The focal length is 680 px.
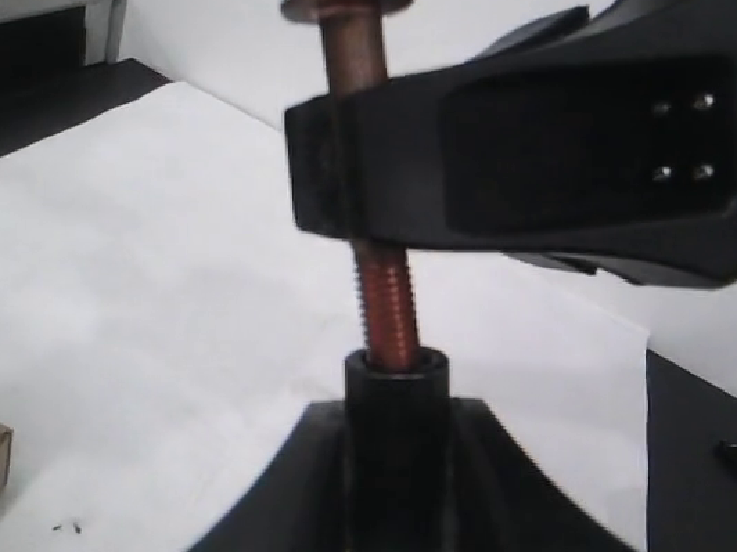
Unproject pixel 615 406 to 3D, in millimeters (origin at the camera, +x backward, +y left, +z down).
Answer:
(-582, -210, 111)

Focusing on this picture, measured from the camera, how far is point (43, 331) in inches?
17.86

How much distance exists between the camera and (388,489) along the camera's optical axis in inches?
4.09

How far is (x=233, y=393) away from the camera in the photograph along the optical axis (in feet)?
1.533

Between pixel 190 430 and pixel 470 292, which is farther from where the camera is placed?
pixel 470 292

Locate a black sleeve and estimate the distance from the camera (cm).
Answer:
[394, 471], 10.4 cm

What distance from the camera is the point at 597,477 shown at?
0.515m

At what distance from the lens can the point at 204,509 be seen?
40.2cm

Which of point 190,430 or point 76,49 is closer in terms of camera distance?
point 190,430

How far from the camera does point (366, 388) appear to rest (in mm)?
104

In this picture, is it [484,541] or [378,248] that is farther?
[378,248]

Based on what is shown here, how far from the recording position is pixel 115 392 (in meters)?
0.438

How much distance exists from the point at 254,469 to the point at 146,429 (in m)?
0.070

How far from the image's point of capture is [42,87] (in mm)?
654

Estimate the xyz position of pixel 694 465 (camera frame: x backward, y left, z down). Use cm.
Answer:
(-55.4, -26.3, 15.3)

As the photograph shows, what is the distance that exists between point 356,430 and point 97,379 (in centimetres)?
37.7

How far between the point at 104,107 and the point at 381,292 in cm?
63.9

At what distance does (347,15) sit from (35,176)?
0.531 meters
